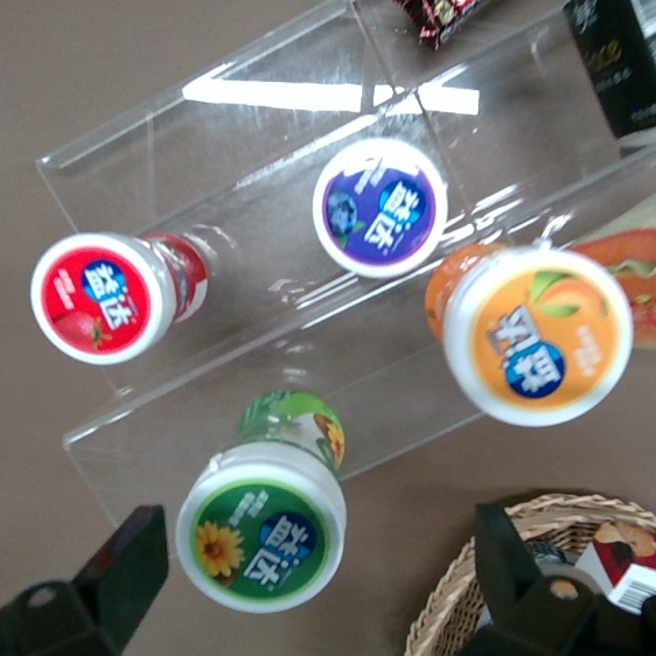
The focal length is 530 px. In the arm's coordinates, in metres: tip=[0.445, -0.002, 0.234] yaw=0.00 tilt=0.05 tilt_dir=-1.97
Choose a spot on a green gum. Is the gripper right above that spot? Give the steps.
Green gum: pixel (263, 525)
Going straight down, the gripper lands at: (329, 484)
Error right in the picture: about -0.021 m
Error up in the picture: about -0.011 m
Picture right, in the arm's axes = (cos(yaw), sin(yaw)) = (cos(0.00), sin(0.00)) = (1.000, 0.000)
Picture up, in the arm's axes = (-sin(yaw), cos(yaw)) = (0.000, 1.000)
Move = error right * picture right + error up * picture up = -0.021 * (1.000, 0.000) + (-0.011) * (0.000, 1.000) = (-0.021, -0.011) m
Goal = tip + move = (0.445, -0.002) + (-0.021, -0.011) = (0.424, -0.013) m
Distance to move = sqrt((-0.021)^2 + (-0.011)^2) = 0.024 m
Lined up (within 0.02 m)? 0.024 >= 0.02, so no
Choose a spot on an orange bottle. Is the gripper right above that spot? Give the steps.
Orange bottle: pixel (539, 332)
Going straight down, the gripper lands at: (329, 484)
Error right in the picture: about 0.064 m
Error up in the picture: about 0.050 m
Picture right, in the arm's axes = (cos(yaw), sin(yaw)) = (cos(0.00), sin(0.00)) = (1.000, 0.000)
Picture up, in the arm's axes = (-sin(yaw), cos(yaw)) = (0.000, 1.000)
Move = error right * picture right + error up * picture up = 0.064 * (1.000, 0.000) + 0.050 * (0.000, 1.000) = (0.064, 0.050) m
Goal = tip + move = (0.445, -0.002) + (0.064, 0.050) = (0.509, 0.048) m
Distance to move = sqrt(0.064^2 + 0.050^2) = 0.081 m
Lined up (within 0.02 m)? 0.081 >= 0.02, so no
